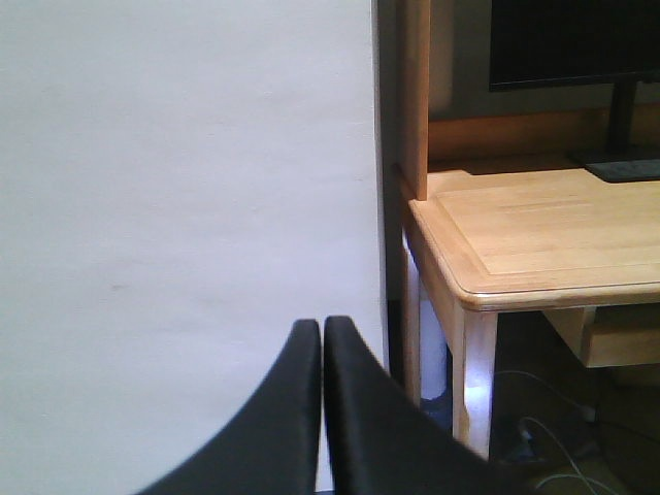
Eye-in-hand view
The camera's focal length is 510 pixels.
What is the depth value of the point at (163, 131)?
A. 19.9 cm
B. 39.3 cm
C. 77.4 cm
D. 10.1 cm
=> C
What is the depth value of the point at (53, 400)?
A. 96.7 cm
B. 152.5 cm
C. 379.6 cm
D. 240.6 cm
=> A
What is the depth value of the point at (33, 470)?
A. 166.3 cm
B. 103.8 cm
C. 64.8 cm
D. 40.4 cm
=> B
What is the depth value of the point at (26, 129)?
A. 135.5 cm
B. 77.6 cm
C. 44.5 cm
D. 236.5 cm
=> B
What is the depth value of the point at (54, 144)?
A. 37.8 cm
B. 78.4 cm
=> B
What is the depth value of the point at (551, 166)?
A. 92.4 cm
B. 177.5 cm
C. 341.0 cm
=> A
